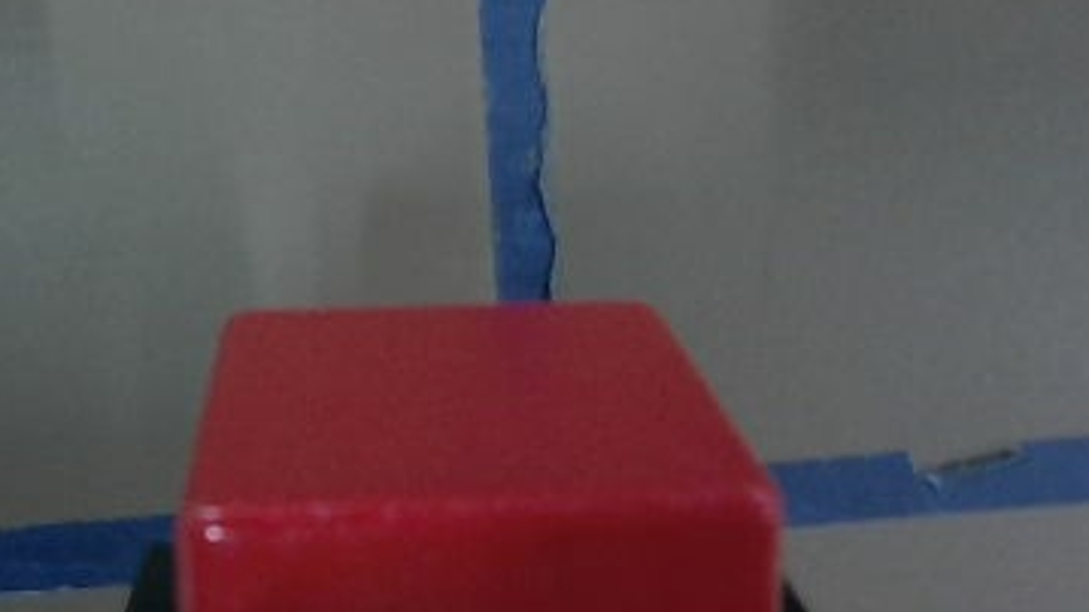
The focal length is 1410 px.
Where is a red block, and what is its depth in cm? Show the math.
Position in the image: (474, 531)
Edge pixels: (180, 569), (778, 569)
Size in pixels = 778 - 180 = 598 px
Actual size ≈ 5.3 cm
Depth = focal length * actual size / size in pixels = 1410 * 5.3 / 598 = 12.5 cm
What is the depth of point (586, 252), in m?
0.203
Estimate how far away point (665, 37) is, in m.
0.203
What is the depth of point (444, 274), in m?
0.203
